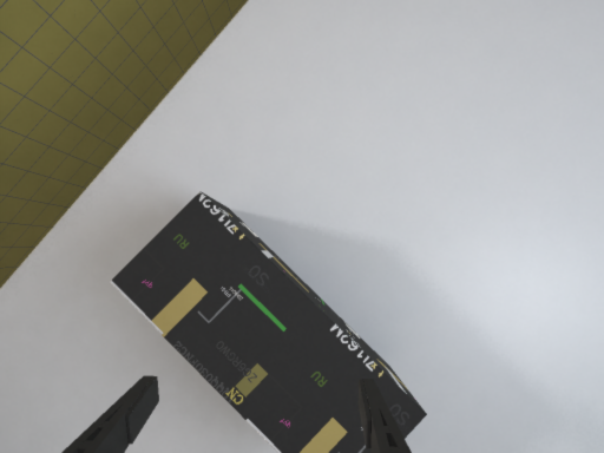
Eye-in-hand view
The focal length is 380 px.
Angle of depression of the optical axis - 86°
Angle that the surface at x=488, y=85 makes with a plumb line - 90°
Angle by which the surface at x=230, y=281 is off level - 0°
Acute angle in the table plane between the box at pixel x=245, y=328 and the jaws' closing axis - 44°
